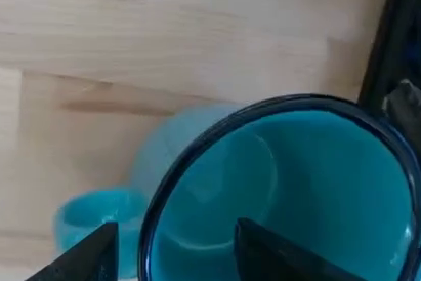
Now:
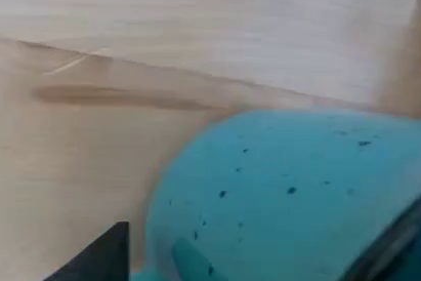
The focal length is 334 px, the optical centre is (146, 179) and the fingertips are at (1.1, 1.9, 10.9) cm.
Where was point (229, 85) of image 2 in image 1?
[188, 98]
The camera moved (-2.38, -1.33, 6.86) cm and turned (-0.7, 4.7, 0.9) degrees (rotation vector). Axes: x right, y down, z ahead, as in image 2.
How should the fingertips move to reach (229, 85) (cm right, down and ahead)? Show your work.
In image 1: (188, 98)
Lens distortion: small
Without the rotation = (188, 98) rotated by (0.7, -4.7, -0.9) degrees = (159, 94)
Parallax in x = 159 - 229 = -70 px
Pixels from centre = 159 - 146 = 13 px
Depth = (focal length * move right - pixels from centre * move ahead) / parallax = (334 * (-2.38) - 13 * 6.86) / (-70) = (-794.92 - 89.18) / (-70) = -884.1 / (-70) = 12.6 cm
Right of the camera = (x - centre x) * depth / focal length = (229 - 146) * 12.6 / 334 = 3.1 cm
Down from the camera = (y - centre y) * depth / focal length = (85 - 179) * 12.6 / 334 = -3.5 cm
Offset = (right, down, depth) - fingertips = (3.1, -3.5, 12.6) - (1.1, 1.9, 10.9) = (2.0, -5.4, 1.7) cm
Between the fingers? no
